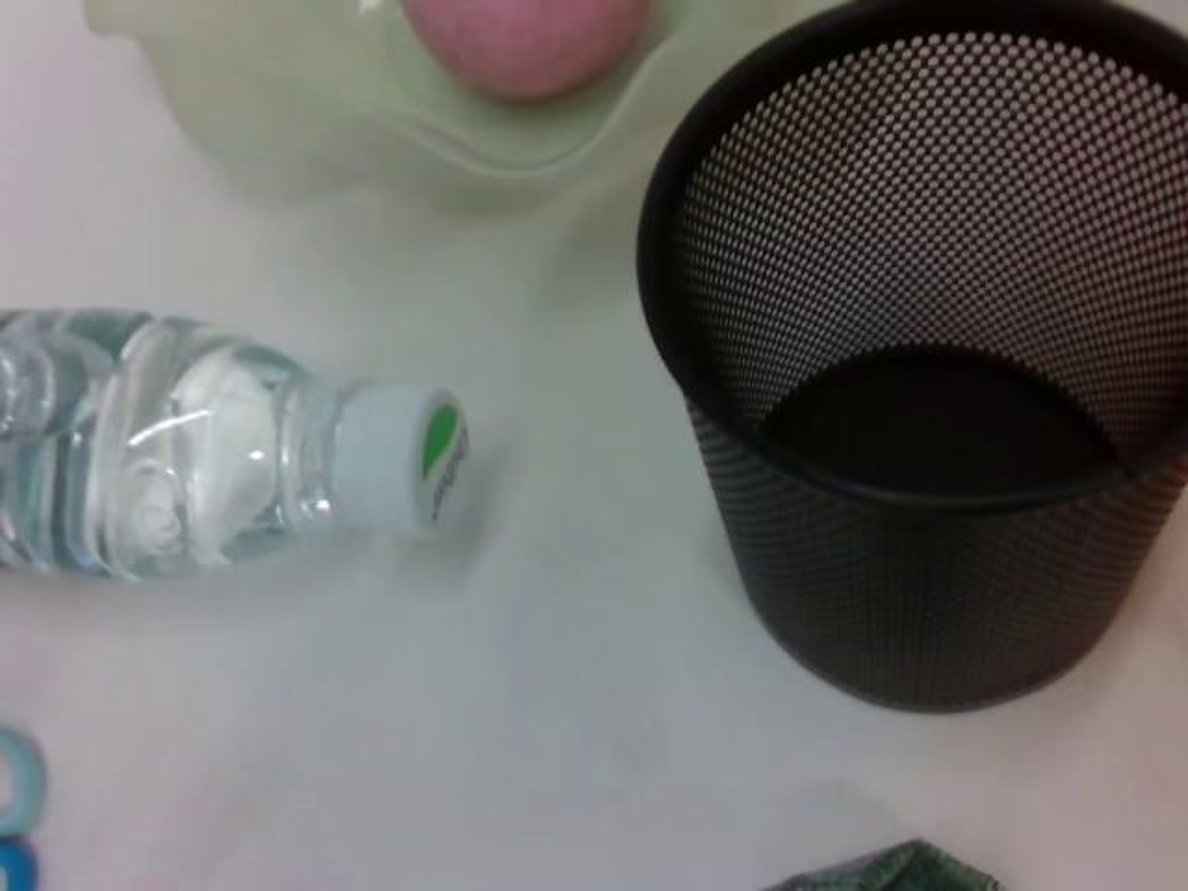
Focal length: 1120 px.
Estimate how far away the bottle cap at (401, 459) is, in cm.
23.0
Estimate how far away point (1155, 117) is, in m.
0.16
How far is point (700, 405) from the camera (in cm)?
15.3
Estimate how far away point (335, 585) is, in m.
0.27
